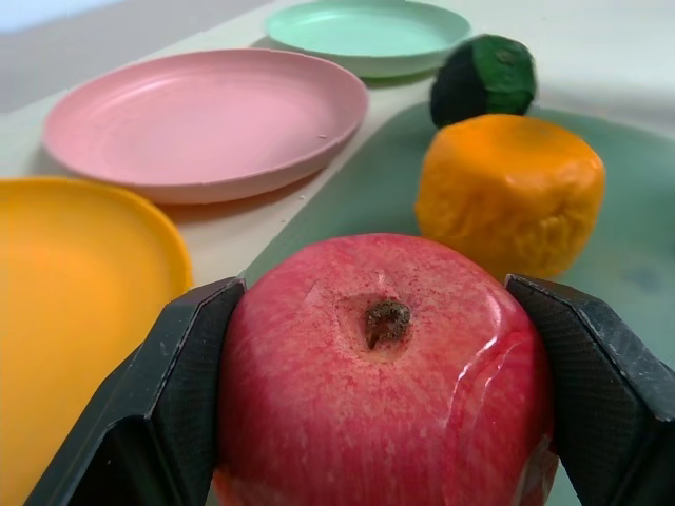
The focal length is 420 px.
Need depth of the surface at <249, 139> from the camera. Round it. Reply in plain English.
Estimated at 27 cm.

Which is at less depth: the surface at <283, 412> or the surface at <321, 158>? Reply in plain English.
It looks like the surface at <283, 412> is nearer.

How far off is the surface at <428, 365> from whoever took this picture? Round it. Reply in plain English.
Roughly 7 cm.

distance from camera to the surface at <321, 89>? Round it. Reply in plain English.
That's 31 cm.

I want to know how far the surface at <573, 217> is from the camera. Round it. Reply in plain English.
That's 14 cm.

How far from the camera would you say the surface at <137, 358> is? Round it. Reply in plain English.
6 cm, roughly.

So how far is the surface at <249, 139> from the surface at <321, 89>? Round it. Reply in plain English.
Approximately 8 cm.

